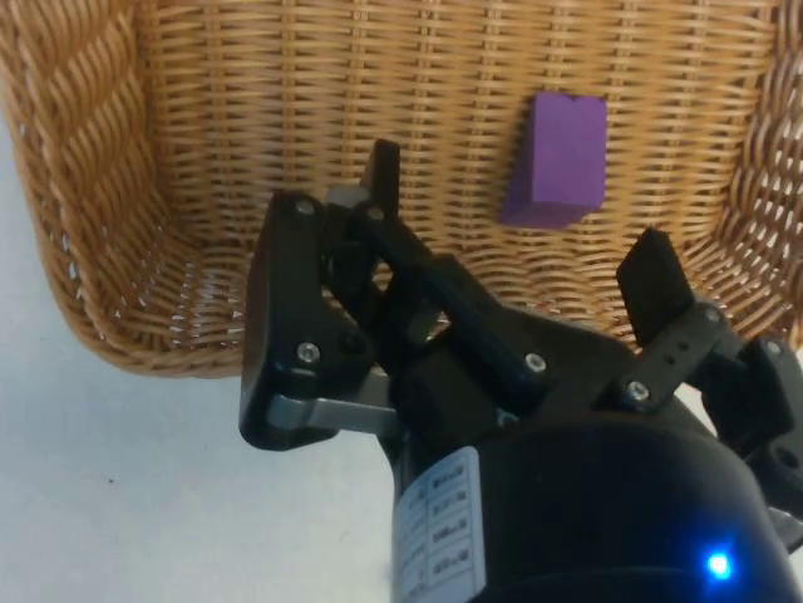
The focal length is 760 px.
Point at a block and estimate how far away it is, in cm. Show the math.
Location: (558, 158)
Opposite edges: (550, 228), (565, 95)
Size in pixels = √((565 − 550)² + (228 − 95)²) = 134 px
Actual size ≈ 5.4 cm
Distance = focal length × actual size ÷ size in pixels = 760 × 5.4 ÷ 134 = 30.6 cm
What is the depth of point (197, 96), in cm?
28.8
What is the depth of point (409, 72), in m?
0.29
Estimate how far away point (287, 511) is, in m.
0.45
